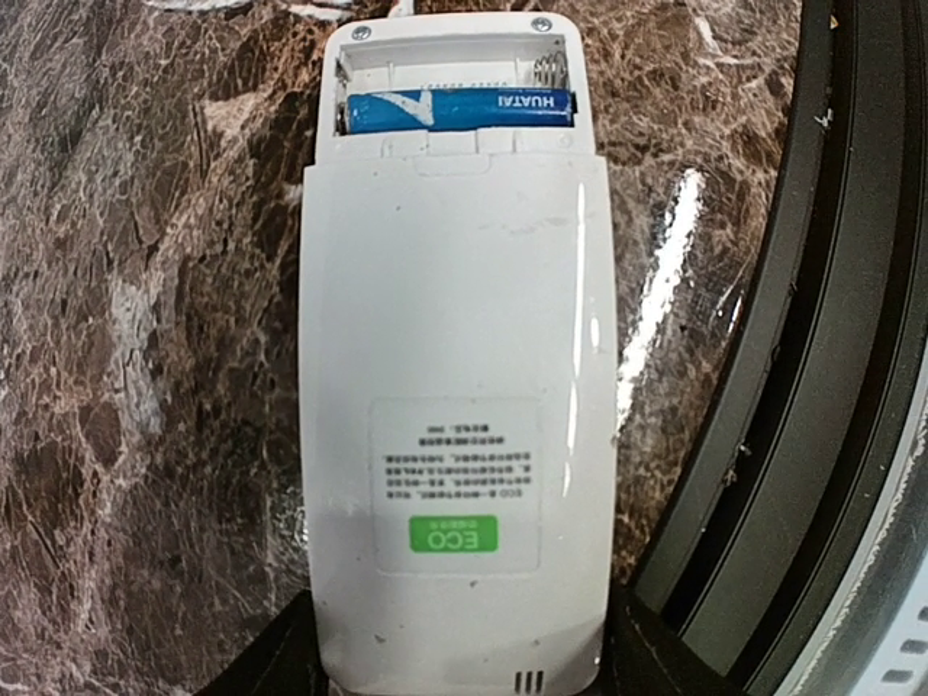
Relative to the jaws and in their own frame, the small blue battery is 0.003 metres right, 0.093 metres up and 0.031 metres forward.
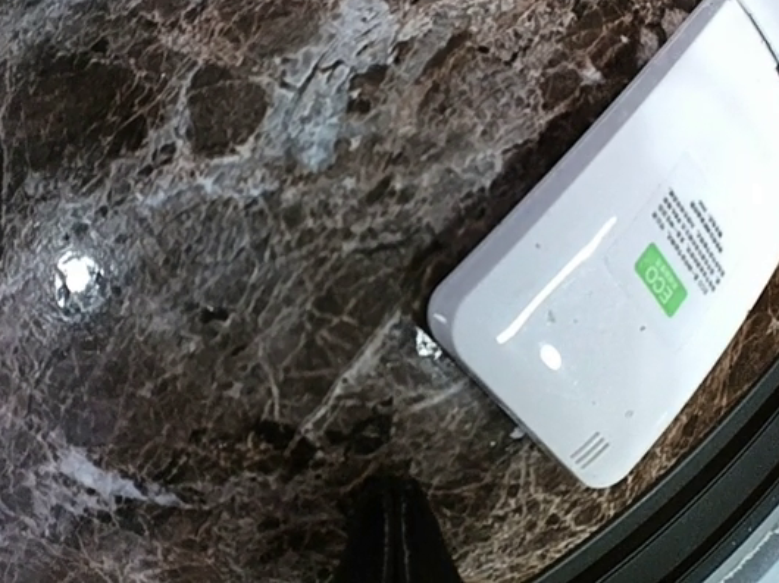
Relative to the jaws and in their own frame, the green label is 0.047 metres right, 0.047 metres up and 0.012 metres forward.
